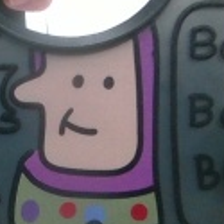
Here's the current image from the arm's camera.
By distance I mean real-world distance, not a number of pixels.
the point at (36, 106) to the point at (104, 221) straight line: 2.6 centimeters
the point at (174, 92) camera depth: 8.1 centimeters
distance from camera to the point at (149, 147): 8.0 centimeters
distance camera to the point at (36, 106): 7.4 centimeters
the point at (83, 178) depth estimate: 7.7 centimeters
distance between the point at (129, 127) and the point at (158, 76): 1.2 centimeters
straight-line distance the point at (149, 147) to the point at (83, 178): 1.4 centimeters
viewer distance to the point at (104, 221): 7.8 centimeters
